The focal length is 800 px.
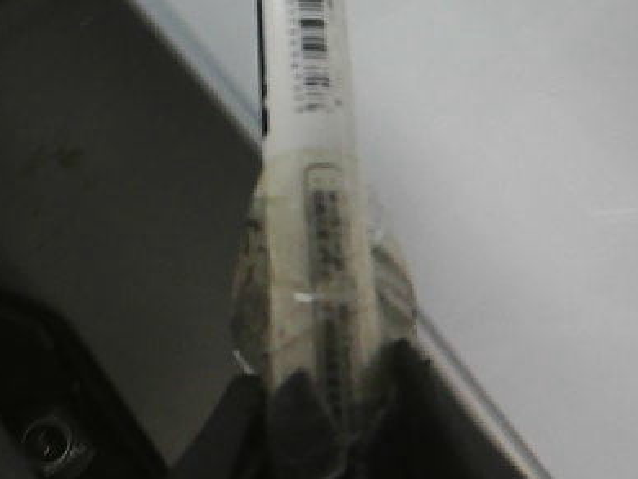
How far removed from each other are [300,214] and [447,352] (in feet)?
0.97

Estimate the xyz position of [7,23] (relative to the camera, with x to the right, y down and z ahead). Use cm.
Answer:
(-44.9, -31.2, 116.3)

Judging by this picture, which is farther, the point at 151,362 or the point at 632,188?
the point at 151,362

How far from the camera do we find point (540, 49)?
0.30 meters

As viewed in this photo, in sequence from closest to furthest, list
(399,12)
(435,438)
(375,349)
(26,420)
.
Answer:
1. (435,438)
2. (375,349)
3. (399,12)
4. (26,420)

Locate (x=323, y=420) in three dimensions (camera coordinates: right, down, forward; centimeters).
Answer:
(0.0, 2.2, 9.7)

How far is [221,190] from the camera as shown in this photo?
3.680 feet

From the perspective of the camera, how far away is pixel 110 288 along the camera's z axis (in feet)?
3.54

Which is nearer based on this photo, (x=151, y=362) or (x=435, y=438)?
(x=435, y=438)

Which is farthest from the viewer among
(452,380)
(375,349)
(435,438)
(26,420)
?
(26,420)

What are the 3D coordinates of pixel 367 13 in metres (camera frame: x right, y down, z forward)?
(0.021, -0.098, 0.348)

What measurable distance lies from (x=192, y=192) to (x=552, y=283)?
0.83m

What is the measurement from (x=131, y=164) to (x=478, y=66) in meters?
0.87

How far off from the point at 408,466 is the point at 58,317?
3.391 ft

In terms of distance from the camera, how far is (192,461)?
3.50 inches

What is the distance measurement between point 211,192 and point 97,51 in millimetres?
271

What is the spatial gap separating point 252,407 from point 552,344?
0.27 meters

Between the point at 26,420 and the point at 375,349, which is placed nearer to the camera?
the point at 375,349

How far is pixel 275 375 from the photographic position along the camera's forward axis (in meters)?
0.11

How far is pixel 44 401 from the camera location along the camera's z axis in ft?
2.93

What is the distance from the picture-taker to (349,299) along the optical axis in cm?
11.2

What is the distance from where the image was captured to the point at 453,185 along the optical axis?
1.159 ft

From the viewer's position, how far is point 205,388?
1053 mm
